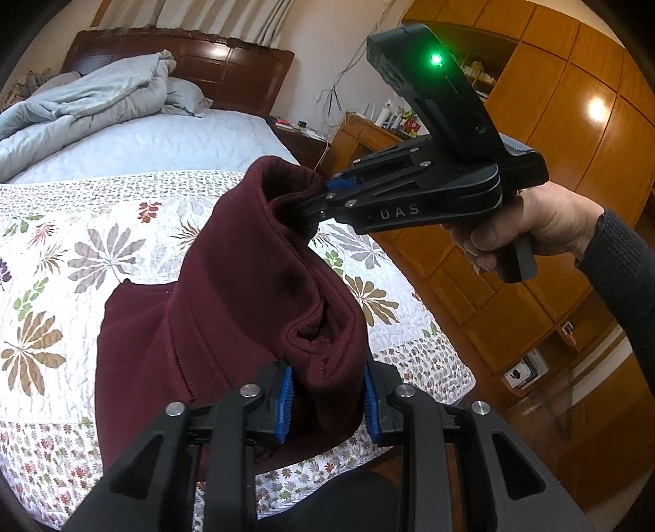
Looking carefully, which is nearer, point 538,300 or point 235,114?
point 538,300

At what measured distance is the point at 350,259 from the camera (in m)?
0.57

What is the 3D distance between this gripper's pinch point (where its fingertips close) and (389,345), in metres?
0.34

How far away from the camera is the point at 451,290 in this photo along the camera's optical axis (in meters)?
1.35

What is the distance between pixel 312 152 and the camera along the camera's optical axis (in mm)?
1797

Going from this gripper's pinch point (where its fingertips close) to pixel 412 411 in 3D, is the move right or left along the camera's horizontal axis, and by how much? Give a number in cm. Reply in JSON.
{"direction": "right", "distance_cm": 2.6}

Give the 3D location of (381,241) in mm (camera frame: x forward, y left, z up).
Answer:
(1734, -386, 269)

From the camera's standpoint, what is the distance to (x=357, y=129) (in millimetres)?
1840

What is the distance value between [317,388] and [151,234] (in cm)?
45.7

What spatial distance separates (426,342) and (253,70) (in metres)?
1.94

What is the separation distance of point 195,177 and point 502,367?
5.370 feet

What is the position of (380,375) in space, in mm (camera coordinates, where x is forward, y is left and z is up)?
(88, -20, -36)

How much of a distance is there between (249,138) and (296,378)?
4.097ft

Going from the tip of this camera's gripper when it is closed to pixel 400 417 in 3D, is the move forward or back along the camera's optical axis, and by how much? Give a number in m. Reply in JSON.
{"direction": "back", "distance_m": 0.063}

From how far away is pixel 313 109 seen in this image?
70.65 inches

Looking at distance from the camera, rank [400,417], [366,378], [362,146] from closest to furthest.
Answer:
1. [400,417]
2. [366,378]
3. [362,146]

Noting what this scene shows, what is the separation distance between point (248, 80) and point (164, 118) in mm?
804

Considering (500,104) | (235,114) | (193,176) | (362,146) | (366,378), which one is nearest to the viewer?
(366,378)

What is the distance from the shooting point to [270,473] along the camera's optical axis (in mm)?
214

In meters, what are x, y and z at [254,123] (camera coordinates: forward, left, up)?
(1.313, 0.451, 0.978)

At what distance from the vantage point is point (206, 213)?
0.49 meters

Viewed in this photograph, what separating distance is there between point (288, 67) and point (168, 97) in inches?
37.99

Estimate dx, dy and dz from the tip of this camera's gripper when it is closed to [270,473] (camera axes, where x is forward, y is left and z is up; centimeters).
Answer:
(8.4, 6.3, -18.2)

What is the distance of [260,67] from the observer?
4.199ft

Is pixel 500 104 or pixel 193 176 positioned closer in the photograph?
pixel 193 176

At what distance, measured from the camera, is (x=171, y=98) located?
2.907 ft

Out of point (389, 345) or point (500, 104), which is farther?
point (500, 104)
